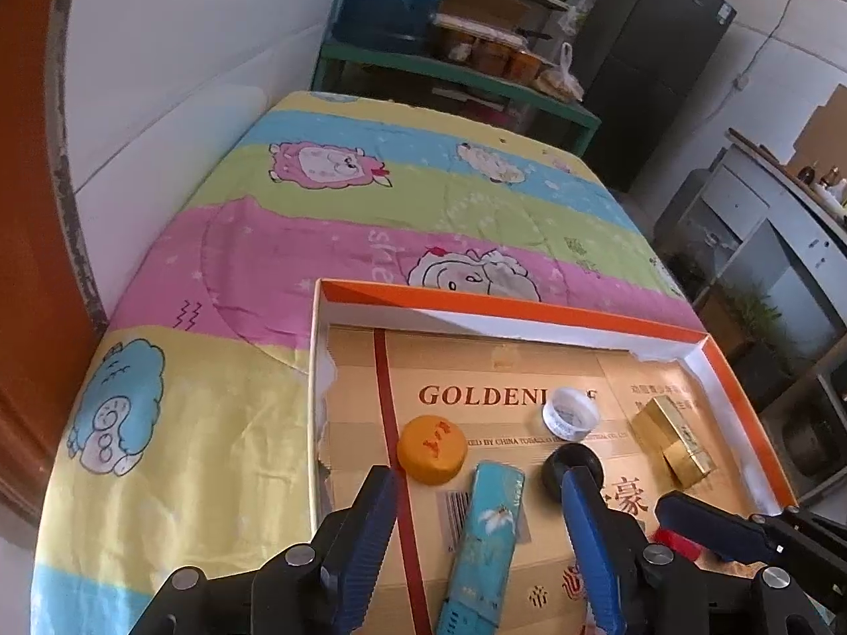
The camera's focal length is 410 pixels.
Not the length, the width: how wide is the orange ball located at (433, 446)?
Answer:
About 29mm
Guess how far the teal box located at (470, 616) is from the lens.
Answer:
About 132mm
